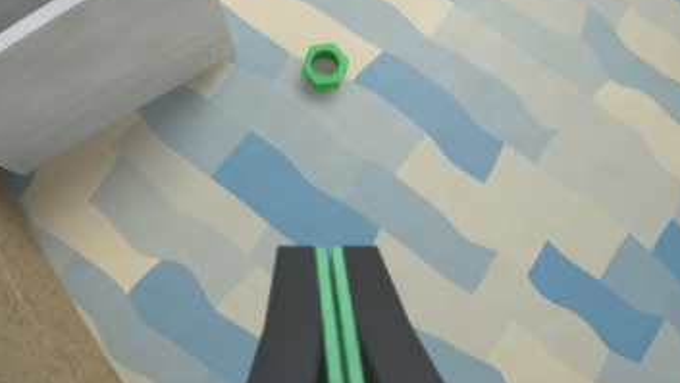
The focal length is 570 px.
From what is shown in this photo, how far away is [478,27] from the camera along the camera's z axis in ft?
0.743

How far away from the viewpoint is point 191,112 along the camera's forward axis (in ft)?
0.700

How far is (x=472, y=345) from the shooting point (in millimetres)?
206

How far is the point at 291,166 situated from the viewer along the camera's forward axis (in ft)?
0.697

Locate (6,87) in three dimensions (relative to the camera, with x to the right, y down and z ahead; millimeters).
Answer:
(-98, -30, 145)

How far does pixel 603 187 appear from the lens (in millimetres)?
219

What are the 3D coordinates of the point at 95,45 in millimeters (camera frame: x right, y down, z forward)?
(-73, -44, 155)

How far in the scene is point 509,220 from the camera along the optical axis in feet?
0.702

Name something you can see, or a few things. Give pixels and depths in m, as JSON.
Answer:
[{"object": "nut", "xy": [324, 54], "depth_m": 0.216}]

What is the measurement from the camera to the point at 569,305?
210 millimetres

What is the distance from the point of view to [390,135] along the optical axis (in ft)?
0.710
